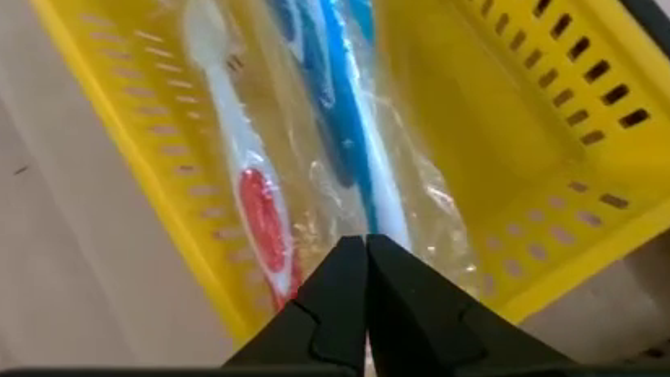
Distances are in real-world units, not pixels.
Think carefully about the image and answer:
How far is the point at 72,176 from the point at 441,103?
141mm

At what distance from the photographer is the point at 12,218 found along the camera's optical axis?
206 mm

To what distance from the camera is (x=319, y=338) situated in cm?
6.5

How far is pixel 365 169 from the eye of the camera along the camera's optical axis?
0.14 metres

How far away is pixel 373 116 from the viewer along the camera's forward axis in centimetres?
13.8

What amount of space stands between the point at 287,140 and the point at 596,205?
0.08m

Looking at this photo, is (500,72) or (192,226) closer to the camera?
(192,226)

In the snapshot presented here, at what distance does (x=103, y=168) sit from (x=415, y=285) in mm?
155

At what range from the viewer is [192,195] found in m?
0.14

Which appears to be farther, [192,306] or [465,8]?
[192,306]

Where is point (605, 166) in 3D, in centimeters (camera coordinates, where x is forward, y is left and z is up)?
(14.1, -7.2, 0.6)

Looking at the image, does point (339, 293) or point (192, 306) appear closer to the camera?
point (339, 293)

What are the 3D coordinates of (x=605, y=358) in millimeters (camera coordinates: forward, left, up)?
(159, -80, -50)

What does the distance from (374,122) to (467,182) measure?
0.147 feet

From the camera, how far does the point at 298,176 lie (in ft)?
0.47

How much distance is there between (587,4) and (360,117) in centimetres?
5.8

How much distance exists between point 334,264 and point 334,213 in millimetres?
52

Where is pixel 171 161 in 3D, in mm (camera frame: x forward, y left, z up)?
(138, 43, 7)

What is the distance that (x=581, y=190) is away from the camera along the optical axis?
0.14 metres

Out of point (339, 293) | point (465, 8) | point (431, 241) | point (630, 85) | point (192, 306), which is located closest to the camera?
point (339, 293)

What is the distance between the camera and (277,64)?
14.4 centimetres

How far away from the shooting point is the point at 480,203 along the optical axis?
166mm

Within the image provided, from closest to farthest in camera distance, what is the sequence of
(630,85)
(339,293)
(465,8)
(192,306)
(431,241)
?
(339,293) < (630,85) < (431,241) < (465,8) < (192,306)
